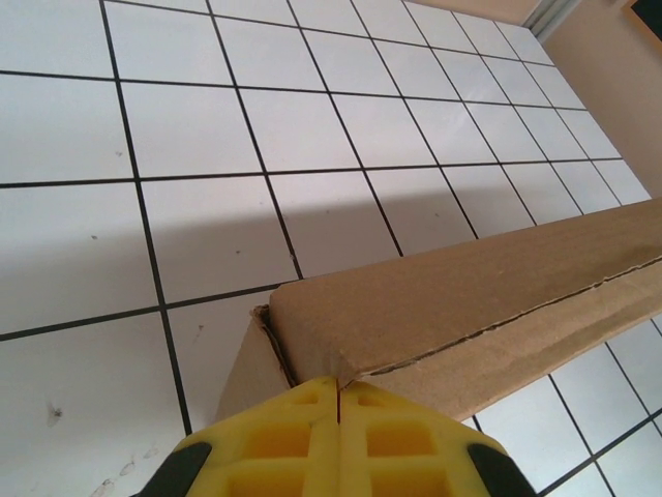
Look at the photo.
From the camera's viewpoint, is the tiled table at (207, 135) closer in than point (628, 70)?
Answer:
Yes.
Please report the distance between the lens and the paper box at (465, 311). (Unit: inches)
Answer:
4.7 inches or so.
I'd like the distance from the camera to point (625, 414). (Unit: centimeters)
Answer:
Point (625, 414) sits about 37.3 centimeters away.
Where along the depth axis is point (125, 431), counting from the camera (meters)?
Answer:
Maybe 0.221 meters.
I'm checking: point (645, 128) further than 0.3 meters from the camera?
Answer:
Yes.
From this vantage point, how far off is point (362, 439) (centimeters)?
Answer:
That's 6.6 centimeters.
